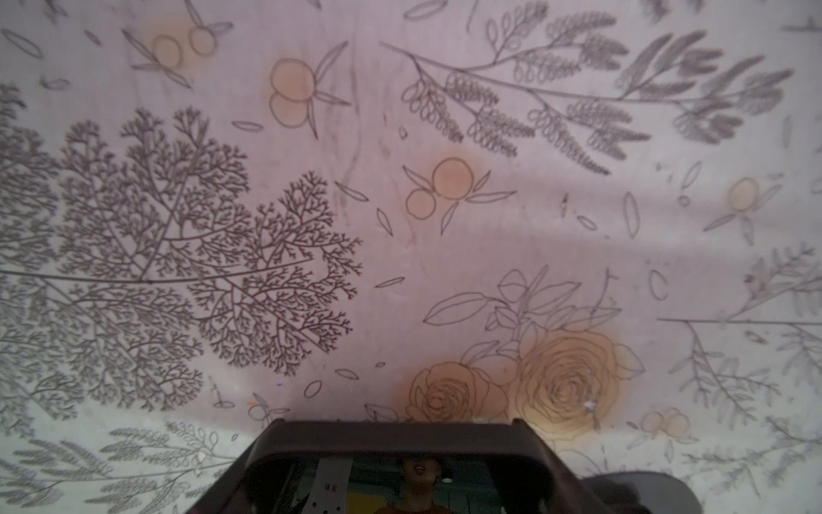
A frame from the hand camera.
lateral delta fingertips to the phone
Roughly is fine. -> 1 inch to the right
